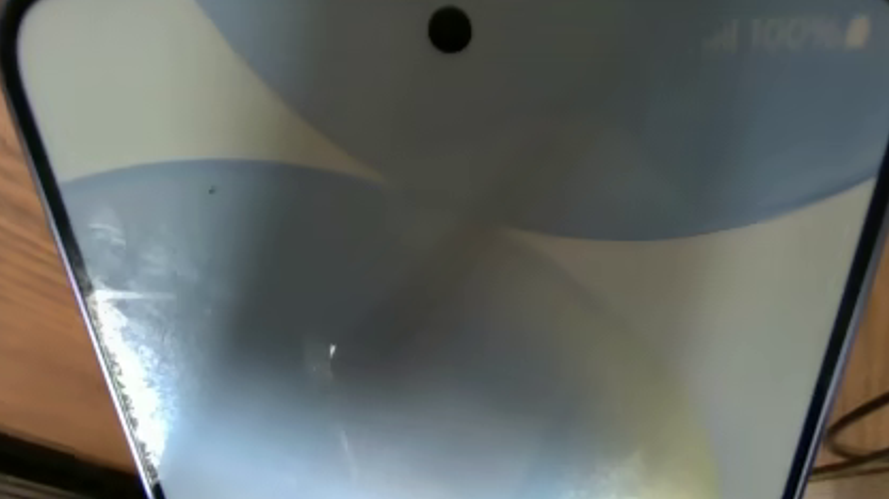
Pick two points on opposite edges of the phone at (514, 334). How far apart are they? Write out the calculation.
Physical span ≈ 7.9 cm
Edges: (93, 336), (852, 334)
Span in pixels = sqrt((852 - 93)^2 + (336 - 334)^2) = 759 px
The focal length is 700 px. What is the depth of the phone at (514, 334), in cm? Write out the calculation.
Depth = focal length * physical span / span in pixels = 700 * 7.9 / 759 = 7.3 cm
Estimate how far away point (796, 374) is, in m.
0.07
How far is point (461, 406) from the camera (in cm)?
7.7
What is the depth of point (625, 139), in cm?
6.2
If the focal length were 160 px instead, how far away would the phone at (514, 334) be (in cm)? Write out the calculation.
Depth = focal length * physical span / span in pixels = 160 * 7.9 / 759 = 1.7 cm
